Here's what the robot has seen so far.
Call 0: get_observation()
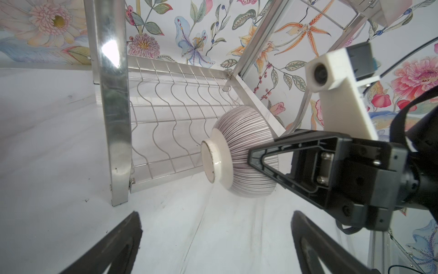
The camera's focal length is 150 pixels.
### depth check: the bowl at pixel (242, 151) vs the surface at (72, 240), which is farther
Comparing how far the bowl at pixel (242, 151) and the surface at (72, 240) are from the camera, the farther is the surface at (72, 240).

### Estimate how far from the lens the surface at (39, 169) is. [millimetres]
The z-distance from the camera to the surface at (39, 169) is 219 mm.

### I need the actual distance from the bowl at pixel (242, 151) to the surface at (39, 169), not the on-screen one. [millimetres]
Straight-line distance, the bowl at pixel (242, 151) to the surface at (39, 169): 287 mm.

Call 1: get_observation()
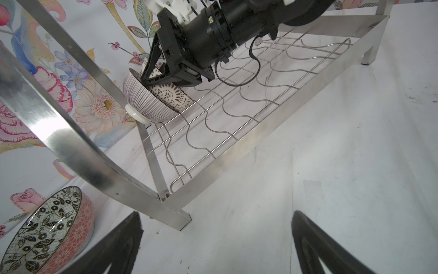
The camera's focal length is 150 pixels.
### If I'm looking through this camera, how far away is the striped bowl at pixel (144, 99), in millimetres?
The camera sees the striped bowl at pixel (144, 99) at a depth of 246 mm.

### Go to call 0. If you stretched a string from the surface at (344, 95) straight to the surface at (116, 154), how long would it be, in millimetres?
As the crow flies, the surface at (344, 95) to the surface at (116, 154) is 226 mm.

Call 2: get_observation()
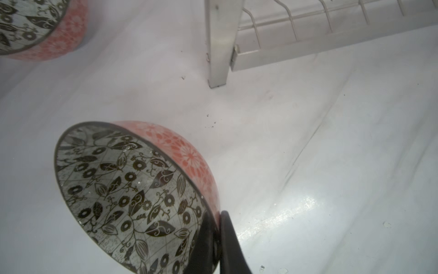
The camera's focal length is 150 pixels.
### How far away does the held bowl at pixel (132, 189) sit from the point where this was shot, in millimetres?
The camera is separated from the held bowl at pixel (132, 189) by 142 mm.

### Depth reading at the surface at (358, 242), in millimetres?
In this image, the depth of the surface at (358, 242) is roughly 184 mm.

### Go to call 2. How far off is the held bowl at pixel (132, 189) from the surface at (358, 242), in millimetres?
distance from the surface at (358, 242) to the held bowl at pixel (132, 189) is roughly 262 mm

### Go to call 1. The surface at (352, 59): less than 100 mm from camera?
No.

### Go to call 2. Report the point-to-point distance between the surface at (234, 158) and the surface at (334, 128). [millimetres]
Measured in 3D, the distance from the surface at (234, 158) to the surface at (334, 128) is 129 mm.

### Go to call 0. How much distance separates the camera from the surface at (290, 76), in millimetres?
Relative to the camera, the surface at (290, 76) sits at a depth of 636 mm.

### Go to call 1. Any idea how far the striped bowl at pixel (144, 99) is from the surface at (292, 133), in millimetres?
The 3D distance between the striped bowl at pixel (144, 99) and the surface at (292, 133) comes to 235 mm.

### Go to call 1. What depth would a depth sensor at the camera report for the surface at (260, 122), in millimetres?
The z-distance from the camera to the surface at (260, 122) is 173 mm.

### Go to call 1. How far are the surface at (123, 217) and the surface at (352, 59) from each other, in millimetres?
The vector from the surface at (123, 217) to the surface at (352, 59) has a length of 410 mm.

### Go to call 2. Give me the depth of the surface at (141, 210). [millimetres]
From the lens, the surface at (141, 210) is about 137 mm away.

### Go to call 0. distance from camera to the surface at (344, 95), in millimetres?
The surface at (344, 95) has a depth from the camera of 145 mm.

